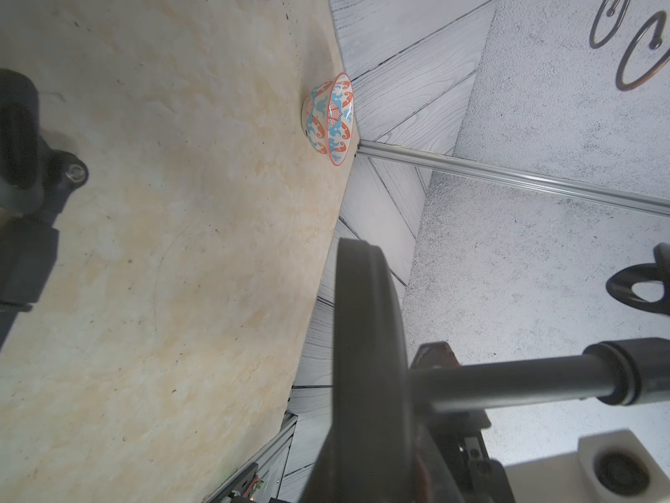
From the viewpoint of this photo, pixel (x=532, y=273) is 682 millimeters away.
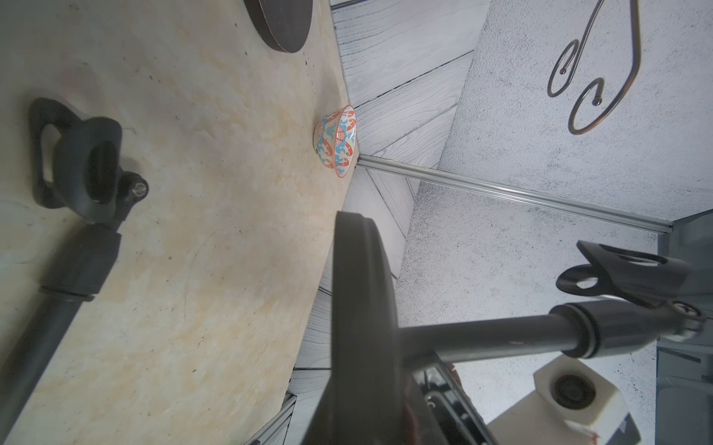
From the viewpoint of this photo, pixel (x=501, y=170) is 730 millimeters away.
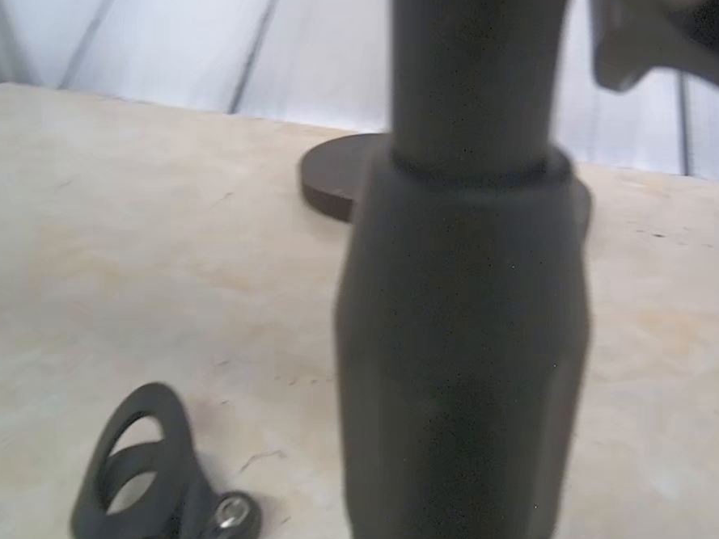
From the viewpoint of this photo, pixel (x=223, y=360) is 269 millimeters away.
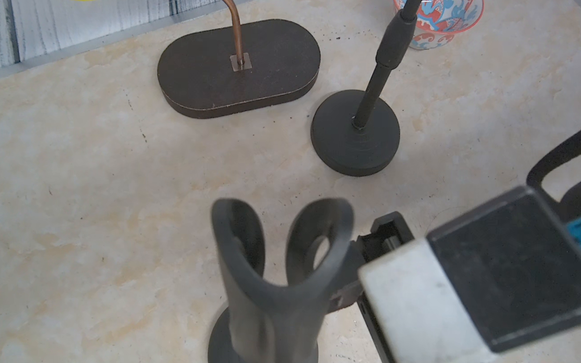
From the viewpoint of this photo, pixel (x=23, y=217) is 327 millimeters away.
